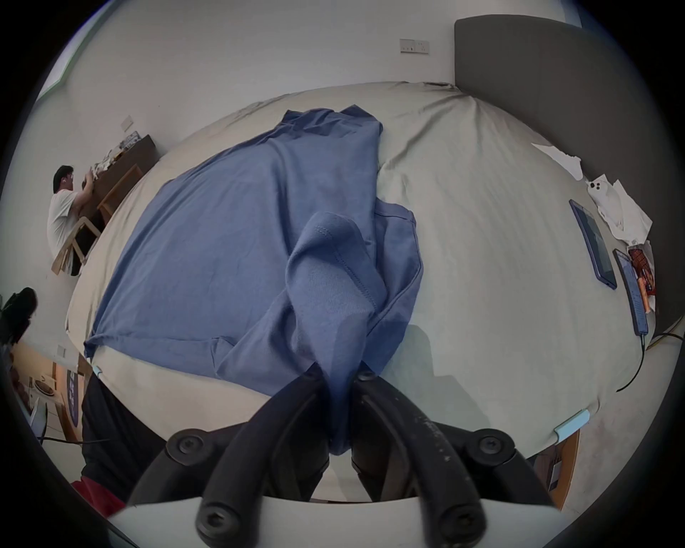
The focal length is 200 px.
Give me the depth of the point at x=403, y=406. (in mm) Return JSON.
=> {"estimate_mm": 63}
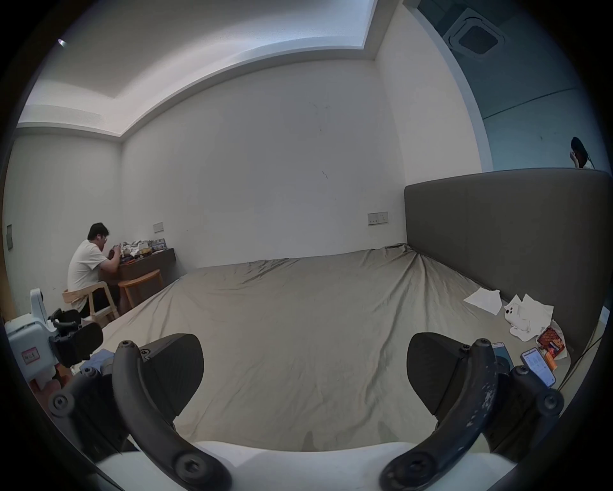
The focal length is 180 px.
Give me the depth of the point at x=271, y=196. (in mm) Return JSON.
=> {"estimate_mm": 1419}
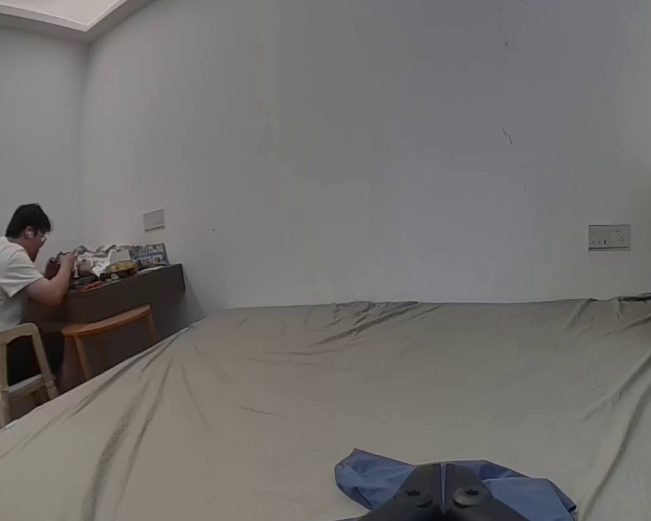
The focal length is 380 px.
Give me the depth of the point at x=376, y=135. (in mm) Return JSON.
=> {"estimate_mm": 1466}
